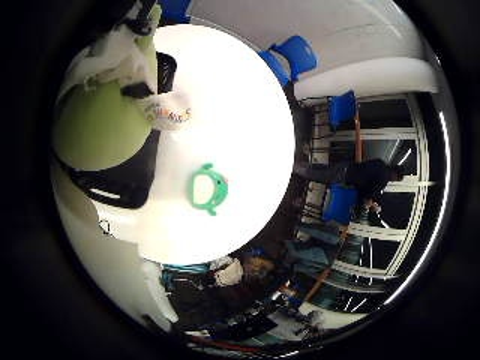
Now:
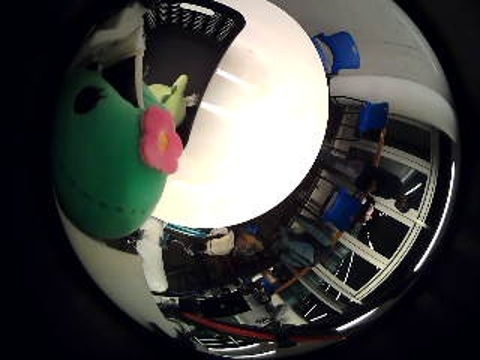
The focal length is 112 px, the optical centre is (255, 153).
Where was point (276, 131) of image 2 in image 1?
[241, 155]
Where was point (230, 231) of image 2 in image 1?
[234, 259]
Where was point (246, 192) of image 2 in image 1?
[229, 221]
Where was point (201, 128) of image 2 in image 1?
[167, 171]
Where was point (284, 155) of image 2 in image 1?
[256, 175]
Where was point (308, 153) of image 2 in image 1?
[282, 166]
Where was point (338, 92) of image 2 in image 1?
[302, 95]
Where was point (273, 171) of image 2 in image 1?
[250, 194]
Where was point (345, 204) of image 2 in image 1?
[342, 198]
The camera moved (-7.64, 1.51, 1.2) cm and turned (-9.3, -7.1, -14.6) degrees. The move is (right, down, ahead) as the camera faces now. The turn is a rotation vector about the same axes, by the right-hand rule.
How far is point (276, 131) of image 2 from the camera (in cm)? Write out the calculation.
Same point in image 1: (241, 155)
Lens distortion: small
With the camera's turn undone = (241, 155) rotated by (9.3, 7.1, 14.6) degrees = (257, 135)
Parallax in x = 257 − 276 = -19 px
Pixels from centre = 257 − 255 = 2 px
Depth = (focal length × move right − pixels from centre × move ahead) ÷ parallax = (112 × (-7.64) − 2 × 1.2) ÷ (-19) = (-855.68 − 2.4) ÷ (-19) = -858.08 ÷ (-19) = 45.2 cm
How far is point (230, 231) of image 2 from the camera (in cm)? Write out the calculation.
Same point in image 1: (234, 259)
Lens distortion: too large to triangulate
Estimated depth ≈ 112.9 cm
